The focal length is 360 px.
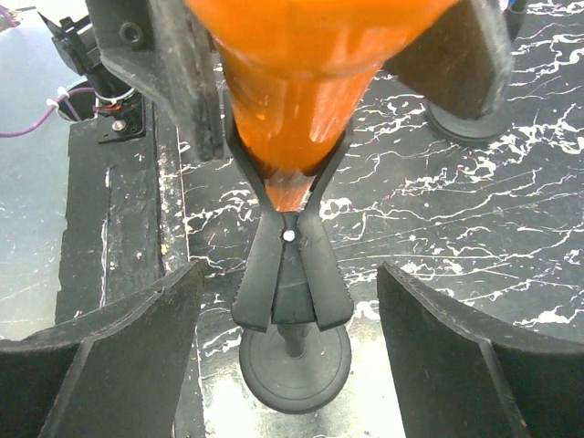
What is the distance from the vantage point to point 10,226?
0.457 meters

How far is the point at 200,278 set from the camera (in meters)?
0.146

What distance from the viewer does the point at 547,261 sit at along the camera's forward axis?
1.259 feet

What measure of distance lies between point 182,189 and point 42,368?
0.432 meters

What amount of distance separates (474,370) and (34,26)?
0.893 meters

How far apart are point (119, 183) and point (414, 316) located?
467 mm

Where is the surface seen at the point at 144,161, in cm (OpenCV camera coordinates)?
(-20.5, -8.6, 49.5)

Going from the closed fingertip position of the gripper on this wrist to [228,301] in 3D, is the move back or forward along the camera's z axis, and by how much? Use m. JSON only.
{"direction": "forward", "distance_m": 0.240}

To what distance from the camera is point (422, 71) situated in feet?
0.303

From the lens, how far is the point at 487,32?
70mm

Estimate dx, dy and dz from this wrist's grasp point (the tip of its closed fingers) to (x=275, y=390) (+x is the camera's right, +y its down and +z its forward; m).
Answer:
(-0.015, 0.141, 0.194)

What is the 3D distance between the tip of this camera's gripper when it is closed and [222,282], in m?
0.266

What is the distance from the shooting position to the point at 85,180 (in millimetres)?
483

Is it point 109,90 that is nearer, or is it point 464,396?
point 464,396

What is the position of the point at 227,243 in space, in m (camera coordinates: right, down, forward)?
(-0.076, 0.024, 0.422)

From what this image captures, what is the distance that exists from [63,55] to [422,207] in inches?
19.56

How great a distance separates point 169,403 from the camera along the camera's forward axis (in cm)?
10.9

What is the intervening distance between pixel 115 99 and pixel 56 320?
323 mm

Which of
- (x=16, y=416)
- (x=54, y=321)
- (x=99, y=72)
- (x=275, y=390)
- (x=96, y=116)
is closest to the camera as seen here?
(x=16, y=416)

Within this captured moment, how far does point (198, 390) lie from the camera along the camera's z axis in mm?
350

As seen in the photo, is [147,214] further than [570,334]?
Yes

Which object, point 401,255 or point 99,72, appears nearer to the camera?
point 401,255

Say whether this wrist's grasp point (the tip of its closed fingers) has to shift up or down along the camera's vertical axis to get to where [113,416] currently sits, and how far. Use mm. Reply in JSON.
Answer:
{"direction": "down", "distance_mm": 22}

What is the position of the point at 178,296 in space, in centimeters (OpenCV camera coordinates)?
(-3.7, 2.4, 11.6)

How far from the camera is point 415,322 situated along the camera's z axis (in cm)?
10.1

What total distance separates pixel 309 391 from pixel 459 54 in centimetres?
32.8

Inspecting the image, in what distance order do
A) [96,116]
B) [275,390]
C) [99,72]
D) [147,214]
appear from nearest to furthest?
[275,390] → [147,214] → [99,72] → [96,116]
